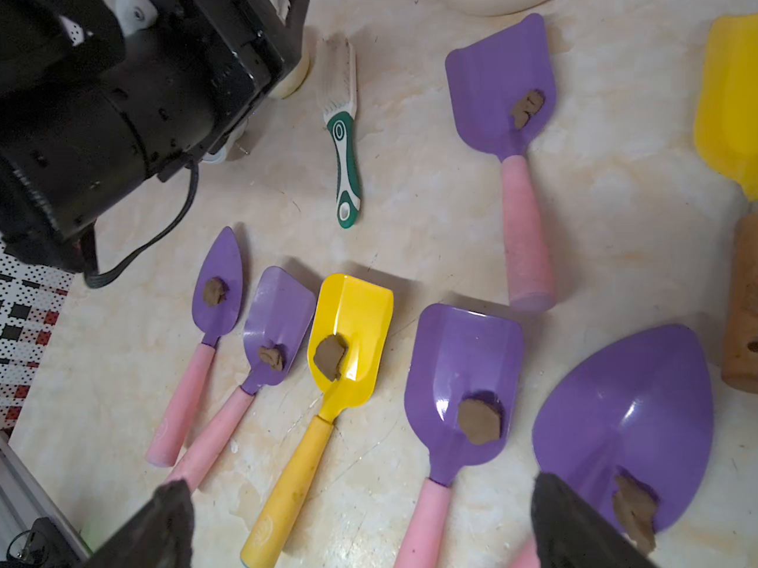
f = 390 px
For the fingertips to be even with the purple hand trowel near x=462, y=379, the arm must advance 0.140 metres.
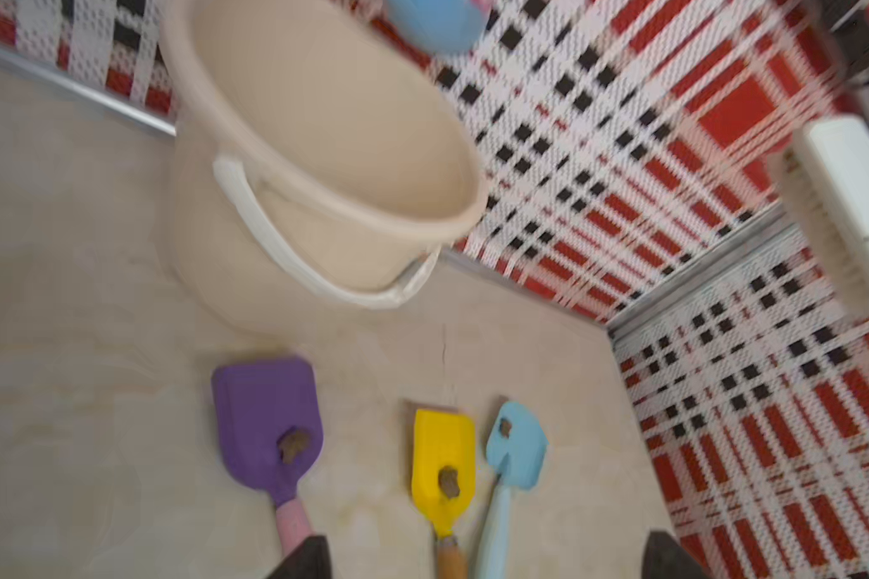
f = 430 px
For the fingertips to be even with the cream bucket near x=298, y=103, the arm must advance 0.330 metres.
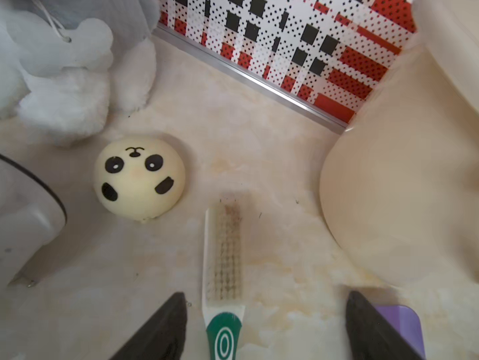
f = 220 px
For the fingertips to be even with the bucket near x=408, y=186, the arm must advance 0.063 metres.
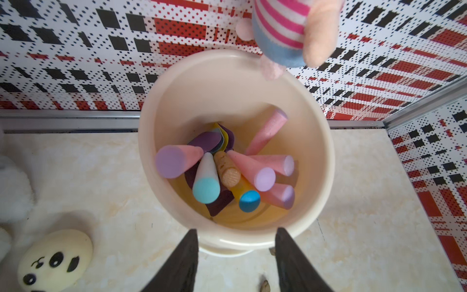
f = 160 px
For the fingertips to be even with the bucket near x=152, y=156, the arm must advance 0.060 metres.
